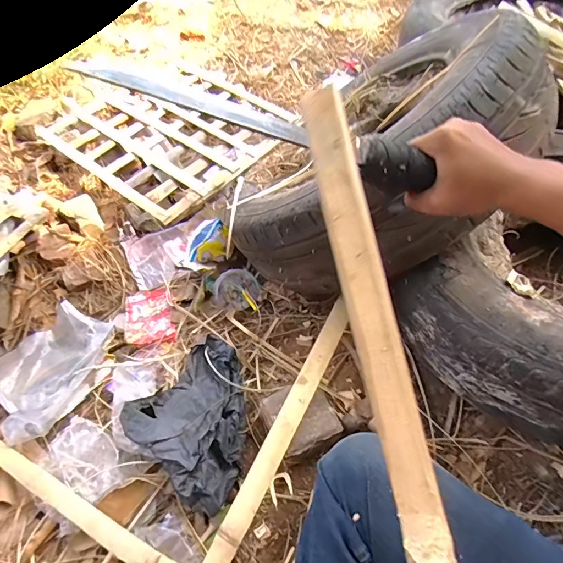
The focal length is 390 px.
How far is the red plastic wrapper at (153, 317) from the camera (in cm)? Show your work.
Edge pixels: (150, 290), (150, 344)
True span ≈ 11.6 cm
Apparent span = 344 - 290 = 54 px
Distance from the camera = focal length * true span / apparent span = 390 * 11.6 / 54 = 83.8 cm
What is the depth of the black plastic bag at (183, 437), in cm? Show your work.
Edge pixels: (126, 401), (220, 512)
True span ≈ 23.4 cm
Apparent span = sqrt((220 - 126)^2 + (512 - 401)^2) = 145 px
Distance from the camera = focal length * true span / apparent span = 390 * 23.4 / 145 = 62.9 cm
